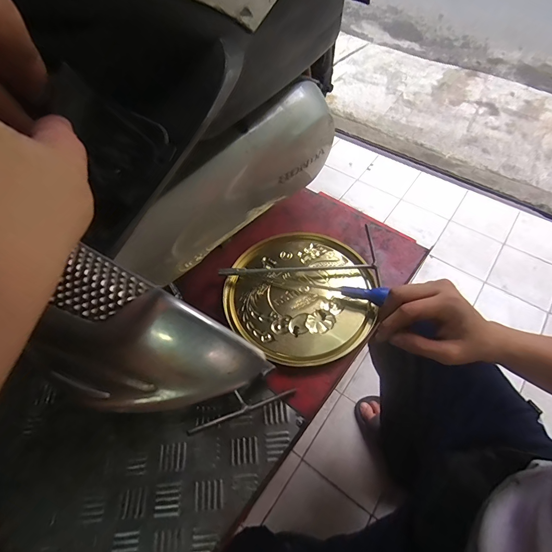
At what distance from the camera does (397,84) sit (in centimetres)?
182.4

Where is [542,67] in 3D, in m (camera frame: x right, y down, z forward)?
(1.579, -1.234, 2.028)

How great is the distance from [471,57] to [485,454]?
2452 mm

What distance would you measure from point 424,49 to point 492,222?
152.8 cm

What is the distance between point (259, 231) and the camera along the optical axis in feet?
2.156

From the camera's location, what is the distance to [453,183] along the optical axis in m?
1.385

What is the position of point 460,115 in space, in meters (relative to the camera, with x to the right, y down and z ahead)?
(0.885, -0.773, 1.650)

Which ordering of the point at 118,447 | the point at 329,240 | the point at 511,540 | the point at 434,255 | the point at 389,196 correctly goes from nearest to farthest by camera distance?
the point at 511,540, the point at 118,447, the point at 329,240, the point at 434,255, the point at 389,196

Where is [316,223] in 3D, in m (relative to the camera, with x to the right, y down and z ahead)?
(0.079, -0.104, 0.679)

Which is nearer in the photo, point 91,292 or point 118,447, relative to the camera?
point 91,292

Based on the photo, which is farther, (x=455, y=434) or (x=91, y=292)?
(x=455, y=434)

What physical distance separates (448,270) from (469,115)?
97.0cm

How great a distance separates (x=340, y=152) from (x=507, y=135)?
2.633 ft

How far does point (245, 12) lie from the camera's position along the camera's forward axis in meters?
0.193

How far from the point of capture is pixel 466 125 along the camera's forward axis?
1607 mm

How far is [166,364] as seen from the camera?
0.341 ft

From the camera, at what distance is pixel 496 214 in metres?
1.261

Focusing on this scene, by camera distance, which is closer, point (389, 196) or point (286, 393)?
point (286, 393)

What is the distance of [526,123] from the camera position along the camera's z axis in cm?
161.2

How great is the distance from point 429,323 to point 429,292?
0.101 feet

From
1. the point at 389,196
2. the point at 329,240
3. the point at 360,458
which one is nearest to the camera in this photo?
the point at 329,240

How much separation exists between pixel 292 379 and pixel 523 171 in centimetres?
150.2

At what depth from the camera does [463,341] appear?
32.9cm
